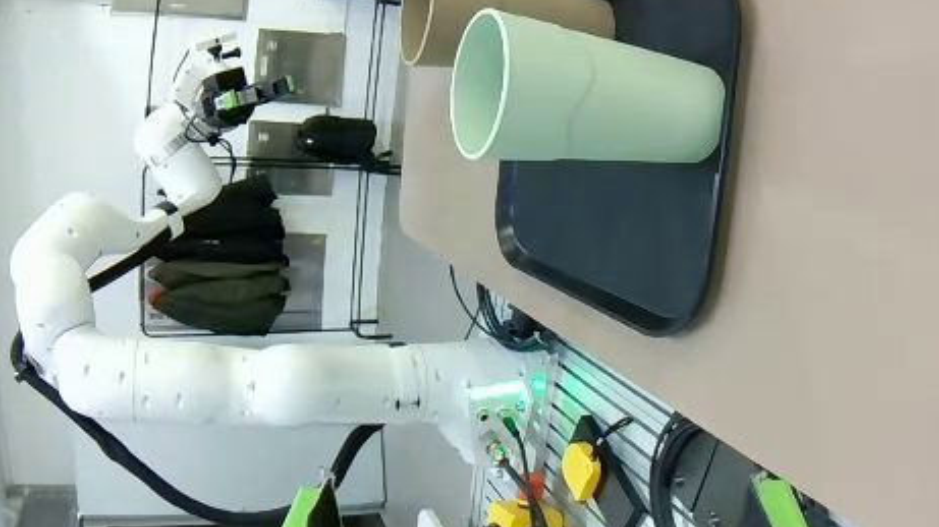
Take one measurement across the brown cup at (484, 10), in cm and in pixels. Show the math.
Physical span ≈ 16.9 cm
Endpoints: (402, 10), (612, 10)
Span in the image = 612 - 402 = 210 px
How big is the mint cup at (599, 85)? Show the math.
Physical span ≈ 17.1 cm
Endpoints: (453, 84), (724, 87)
Span in the image = √((724 - 453)² + (87 - 84)²) = 271 px
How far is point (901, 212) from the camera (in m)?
0.333
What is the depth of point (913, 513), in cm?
32.2
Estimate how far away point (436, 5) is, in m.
0.488
